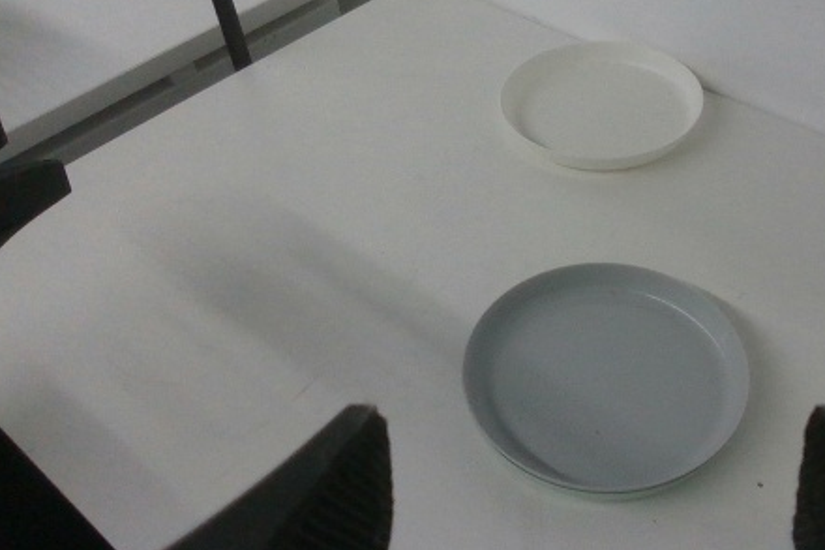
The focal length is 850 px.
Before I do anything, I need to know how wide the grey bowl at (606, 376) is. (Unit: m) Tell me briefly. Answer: Maybe 0.183 meters.
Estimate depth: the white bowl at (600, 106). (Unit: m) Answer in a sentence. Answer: It's about 0.767 meters away.
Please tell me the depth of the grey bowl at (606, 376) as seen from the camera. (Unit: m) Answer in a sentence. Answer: That's 0.560 meters.
